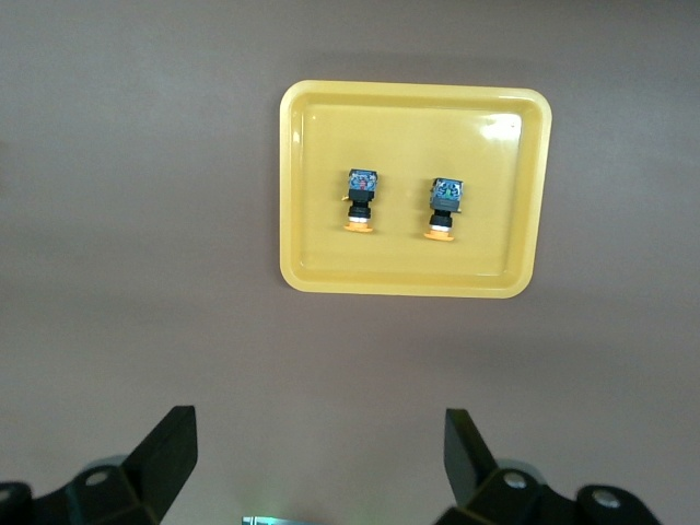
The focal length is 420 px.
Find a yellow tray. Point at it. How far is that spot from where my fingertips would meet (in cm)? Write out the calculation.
Where the fingertips would meet: at (324, 418), depth ≈ 16.4 cm
Yellow tray: at (405, 273), depth ≈ 58.6 cm
Ahead = object depth - fingertip depth = 58.6 - 16.4 = 42.2 cm
Right of the fingertips ≈ 8.3 cm
Down from the fingertips ≈ -4.6 cm
Straight-line distance = √(ahead² + right² + down²) = √(42.2² + 8.3² + (-4.6)²) = 43.3 cm
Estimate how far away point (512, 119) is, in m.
0.540
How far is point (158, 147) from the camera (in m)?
0.549
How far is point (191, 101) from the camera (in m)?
0.536
